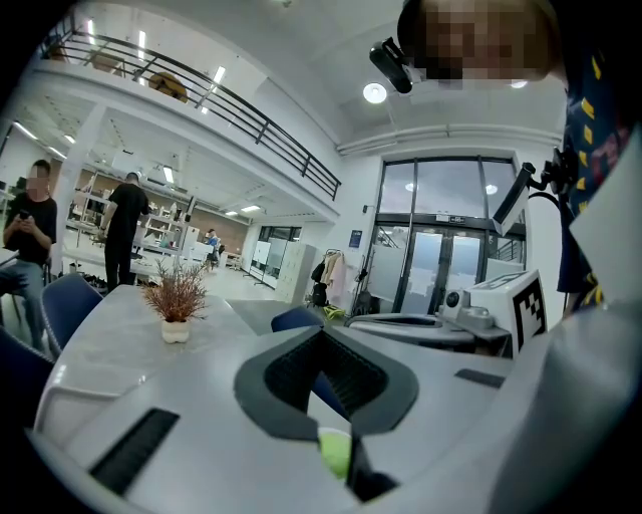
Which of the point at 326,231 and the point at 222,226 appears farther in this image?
the point at 222,226

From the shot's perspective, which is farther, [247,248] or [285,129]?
[247,248]

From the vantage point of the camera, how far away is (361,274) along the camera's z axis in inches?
120.86

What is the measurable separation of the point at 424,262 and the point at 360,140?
3665mm

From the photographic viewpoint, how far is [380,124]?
11.180 ft

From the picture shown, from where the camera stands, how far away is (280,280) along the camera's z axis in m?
4.47

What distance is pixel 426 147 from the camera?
9.224 feet

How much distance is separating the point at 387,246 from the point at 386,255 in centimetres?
22.9

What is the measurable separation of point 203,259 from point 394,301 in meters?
5.64

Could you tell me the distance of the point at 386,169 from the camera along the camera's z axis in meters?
3.83

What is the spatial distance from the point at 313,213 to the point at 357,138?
9.148 ft

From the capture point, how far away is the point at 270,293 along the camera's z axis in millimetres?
4520

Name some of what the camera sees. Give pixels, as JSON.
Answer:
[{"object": "green vegetable", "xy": [336, 451]}]

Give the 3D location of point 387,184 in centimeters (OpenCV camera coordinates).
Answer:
(183.6, -201.4, 375.4)

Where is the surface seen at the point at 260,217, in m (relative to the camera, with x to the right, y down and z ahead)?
(-2.504, -1.658, 5.942)

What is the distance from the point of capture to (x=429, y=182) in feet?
10.00

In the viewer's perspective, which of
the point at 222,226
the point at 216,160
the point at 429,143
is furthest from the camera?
the point at 222,226

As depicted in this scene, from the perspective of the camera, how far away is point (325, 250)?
427.3 cm
